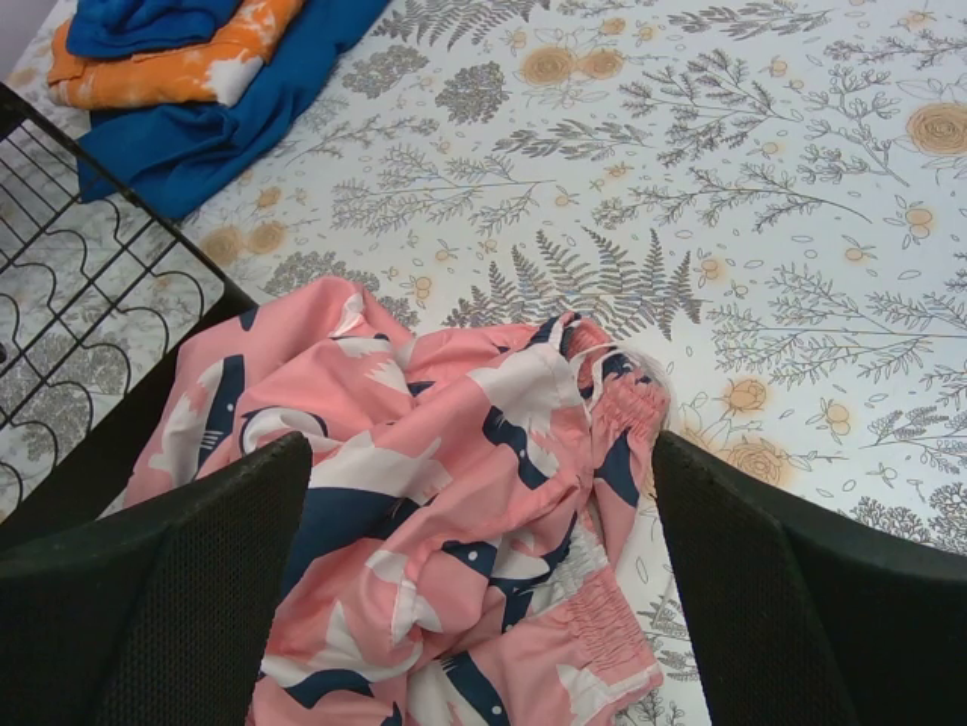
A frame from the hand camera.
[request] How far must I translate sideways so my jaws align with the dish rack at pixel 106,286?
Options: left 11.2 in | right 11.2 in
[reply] left 11.2 in
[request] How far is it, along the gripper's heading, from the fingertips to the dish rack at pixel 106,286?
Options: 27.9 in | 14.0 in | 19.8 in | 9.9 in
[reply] 9.9 in
